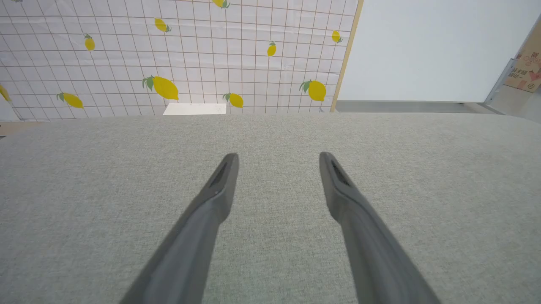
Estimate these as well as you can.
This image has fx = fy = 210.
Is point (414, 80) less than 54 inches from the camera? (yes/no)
Yes
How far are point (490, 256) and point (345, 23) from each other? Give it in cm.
70.7 centimeters
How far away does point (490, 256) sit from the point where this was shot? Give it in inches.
6.1 inches
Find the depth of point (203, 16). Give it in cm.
60.3 centimeters
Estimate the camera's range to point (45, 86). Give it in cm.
65.0 centimeters
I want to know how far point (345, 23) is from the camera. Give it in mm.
666 millimeters
